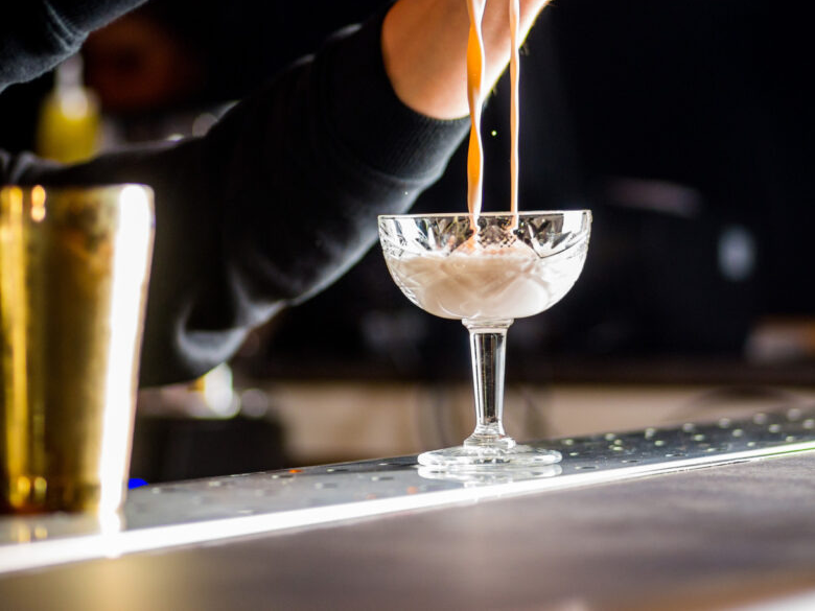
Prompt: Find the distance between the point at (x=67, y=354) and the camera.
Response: 0.732 m.

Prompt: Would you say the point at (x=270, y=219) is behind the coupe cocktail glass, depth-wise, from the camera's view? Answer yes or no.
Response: Yes.

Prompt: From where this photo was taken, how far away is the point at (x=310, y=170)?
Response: 1.202 m.

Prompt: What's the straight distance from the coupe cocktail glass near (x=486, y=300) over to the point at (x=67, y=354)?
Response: 0.239 m.

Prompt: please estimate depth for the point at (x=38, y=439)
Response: 0.733 m.

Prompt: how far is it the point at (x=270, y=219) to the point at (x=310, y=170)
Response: 0.048 m.

